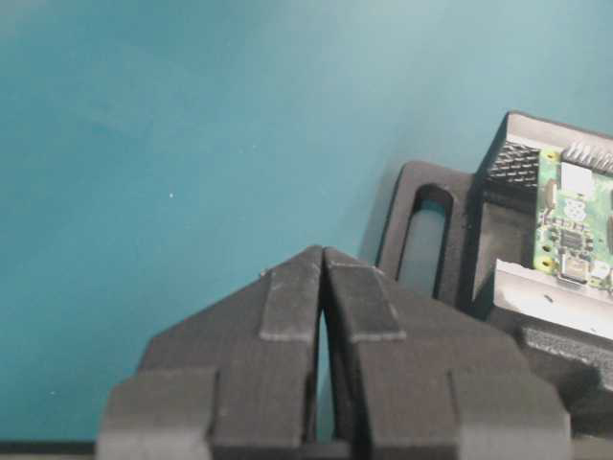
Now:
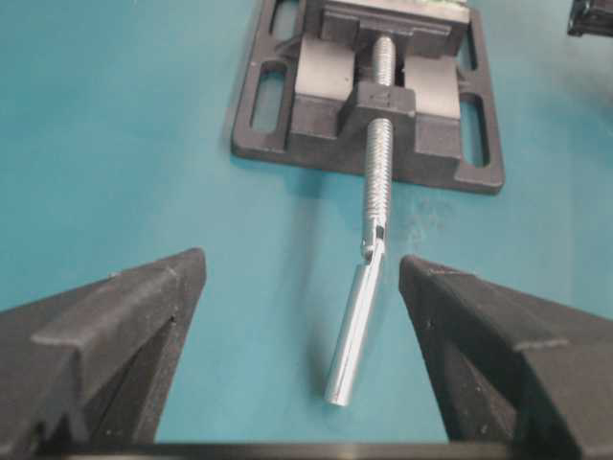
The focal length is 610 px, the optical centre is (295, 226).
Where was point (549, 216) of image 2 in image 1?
out of view
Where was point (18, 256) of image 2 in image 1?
out of view
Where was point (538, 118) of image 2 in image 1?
out of view
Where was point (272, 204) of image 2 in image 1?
out of view
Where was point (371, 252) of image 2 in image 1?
out of view
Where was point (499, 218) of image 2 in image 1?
out of view
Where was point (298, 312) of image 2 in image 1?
out of view
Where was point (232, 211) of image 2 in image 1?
out of view
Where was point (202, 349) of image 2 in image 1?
out of view
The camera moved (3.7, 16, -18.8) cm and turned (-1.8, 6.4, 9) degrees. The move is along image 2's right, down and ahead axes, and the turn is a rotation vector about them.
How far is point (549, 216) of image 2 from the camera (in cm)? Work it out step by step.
Match in image 1: out of view, so can't triangulate
Depth by eye ≈ 36.2 cm
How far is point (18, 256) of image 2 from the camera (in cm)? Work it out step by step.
Match in image 1: out of view, so can't triangulate
Depth by eye ≈ 30.7 cm
